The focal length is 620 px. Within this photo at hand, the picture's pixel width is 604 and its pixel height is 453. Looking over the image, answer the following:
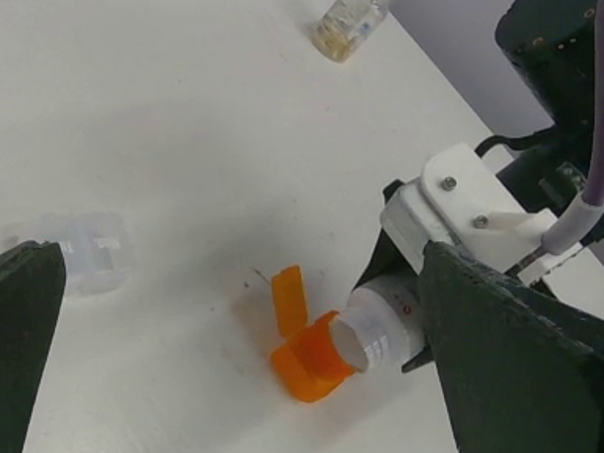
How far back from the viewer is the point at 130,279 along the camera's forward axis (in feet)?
1.17

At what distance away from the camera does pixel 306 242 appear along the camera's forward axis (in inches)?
18.43

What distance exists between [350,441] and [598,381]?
335 millimetres

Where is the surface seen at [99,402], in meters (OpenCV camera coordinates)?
(-0.102, 0.088, 0.306)

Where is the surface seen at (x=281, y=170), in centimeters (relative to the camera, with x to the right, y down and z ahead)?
(-1.7, -4.6, 49.8)

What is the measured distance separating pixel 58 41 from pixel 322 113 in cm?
25.3

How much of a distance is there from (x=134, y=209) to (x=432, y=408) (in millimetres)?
252

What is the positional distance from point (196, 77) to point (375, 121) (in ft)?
0.70

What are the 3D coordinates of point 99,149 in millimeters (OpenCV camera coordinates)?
(-133, -50, 391)

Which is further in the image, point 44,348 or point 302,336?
point 302,336

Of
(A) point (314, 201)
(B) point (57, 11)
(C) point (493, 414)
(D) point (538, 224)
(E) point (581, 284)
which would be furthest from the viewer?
(E) point (581, 284)

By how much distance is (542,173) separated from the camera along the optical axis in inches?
12.39

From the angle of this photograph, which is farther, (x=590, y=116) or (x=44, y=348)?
(x=590, y=116)

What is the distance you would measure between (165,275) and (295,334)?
8.7 cm

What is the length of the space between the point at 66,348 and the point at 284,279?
0.13 m

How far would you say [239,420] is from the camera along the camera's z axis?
35.2 centimetres

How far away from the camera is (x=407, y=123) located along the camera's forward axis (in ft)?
2.21

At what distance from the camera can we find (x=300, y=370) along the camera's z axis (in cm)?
37.5

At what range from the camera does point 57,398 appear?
11.59 inches

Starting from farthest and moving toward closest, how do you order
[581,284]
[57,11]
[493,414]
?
[581,284] > [57,11] > [493,414]

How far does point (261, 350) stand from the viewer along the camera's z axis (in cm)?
38.8

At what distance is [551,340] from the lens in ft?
0.30

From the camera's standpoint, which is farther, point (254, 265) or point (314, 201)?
point (314, 201)
